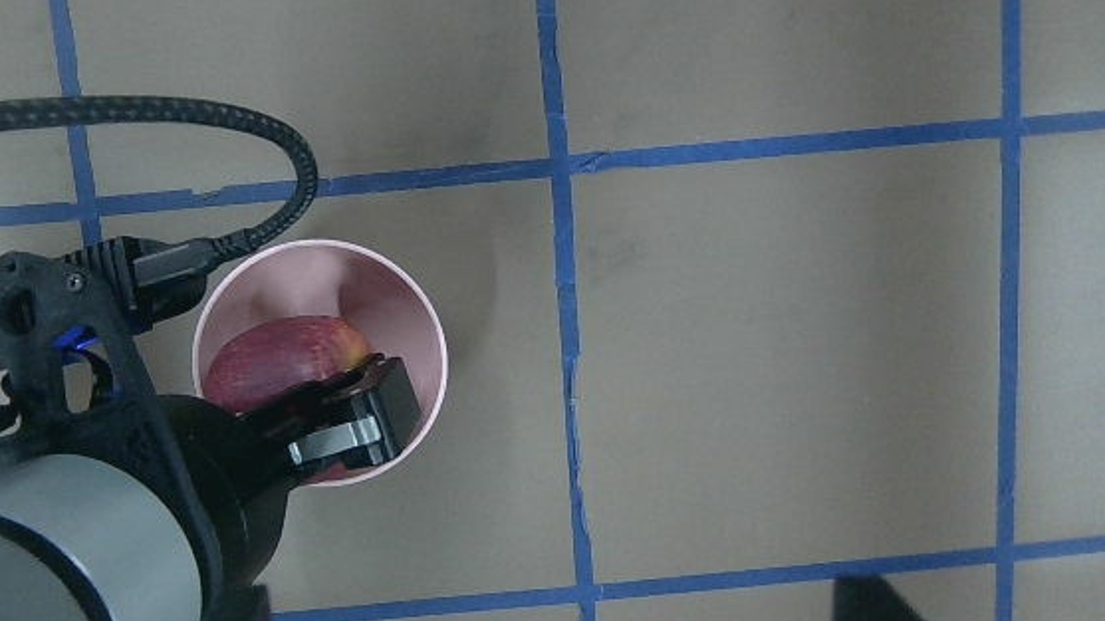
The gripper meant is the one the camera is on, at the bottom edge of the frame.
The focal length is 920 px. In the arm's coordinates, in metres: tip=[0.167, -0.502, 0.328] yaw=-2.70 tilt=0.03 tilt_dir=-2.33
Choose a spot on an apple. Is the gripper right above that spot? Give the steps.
Apple: at (278, 356)
Spot straight below the gripper: (489, 323)
Error right in the image: about -0.095 m
Error up in the image: about 0.001 m
Image right, in the arm's axes = (cos(yaw), sin(yaw)) = (cos(-2.70), sin(-2.70)) = (-0.904, -0.427)
Image up, in the arm's axes = (-sin(yaw), cos(yaw)) = (0.427, -0.904)
Move = error right * image right + error up * image up = -0.095 * (-0.904, -0.427) + 0.001 * (0.427, -0.904) = (0.086, 0.040) m
Target = tip + move = (0.167, -0.502) + (0.086, 0.040) = (0.253, -0.462) m
Distance to move = sqrt(0.086^2 + 0.040^2) = 0.095 m
Lined up (within 0.02 m)? 0.095 >= 0.02, so no
